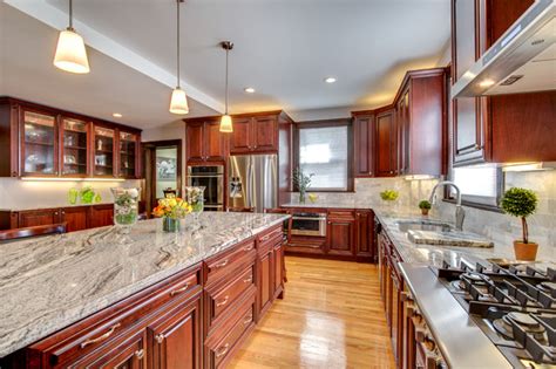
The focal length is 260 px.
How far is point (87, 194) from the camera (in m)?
4.617
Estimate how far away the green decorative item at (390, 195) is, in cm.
407.0
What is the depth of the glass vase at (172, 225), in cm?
179.9
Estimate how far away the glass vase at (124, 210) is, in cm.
158.1
